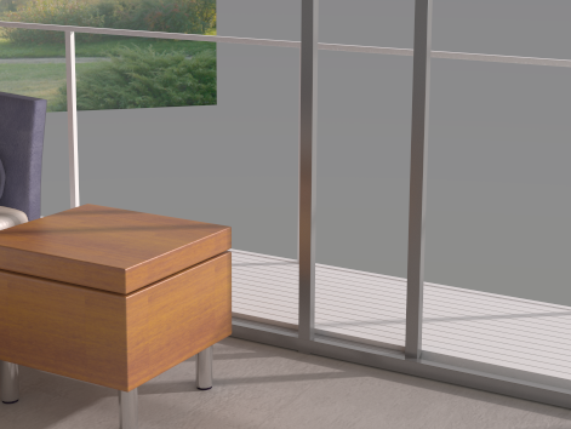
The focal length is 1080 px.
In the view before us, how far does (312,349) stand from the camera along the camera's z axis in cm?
406

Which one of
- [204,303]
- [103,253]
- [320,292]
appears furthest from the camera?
[320,292]

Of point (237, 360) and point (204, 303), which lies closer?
point (204, 303)

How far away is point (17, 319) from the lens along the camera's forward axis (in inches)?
138

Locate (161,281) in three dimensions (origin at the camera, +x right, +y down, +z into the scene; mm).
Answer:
(-380, 206, 3391)

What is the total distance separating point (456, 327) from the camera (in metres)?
4.12

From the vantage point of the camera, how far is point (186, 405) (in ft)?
12.0

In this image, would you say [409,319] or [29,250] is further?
[409,319]

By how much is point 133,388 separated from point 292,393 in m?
0.63

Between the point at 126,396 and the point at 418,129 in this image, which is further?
the point at 418,129

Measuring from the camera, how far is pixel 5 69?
23541mm

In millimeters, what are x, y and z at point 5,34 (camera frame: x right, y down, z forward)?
(-5986, -3872, 23358)

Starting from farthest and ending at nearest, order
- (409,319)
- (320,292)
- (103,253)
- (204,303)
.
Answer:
(320,292), (409,319), (204,303), (103,253)

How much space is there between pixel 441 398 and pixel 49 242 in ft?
4.60

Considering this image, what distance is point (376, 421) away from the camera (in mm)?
3521

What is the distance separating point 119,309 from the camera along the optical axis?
3266mm

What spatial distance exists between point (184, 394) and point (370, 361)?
68 centimetres

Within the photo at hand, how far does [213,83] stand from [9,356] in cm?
2192

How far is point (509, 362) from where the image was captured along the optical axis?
378cm

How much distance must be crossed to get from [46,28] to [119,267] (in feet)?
8.28

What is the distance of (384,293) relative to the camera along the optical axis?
4.52 meters

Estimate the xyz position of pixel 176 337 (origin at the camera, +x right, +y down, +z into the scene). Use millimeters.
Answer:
(-344, 390, 3497)

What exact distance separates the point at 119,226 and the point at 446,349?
125cm
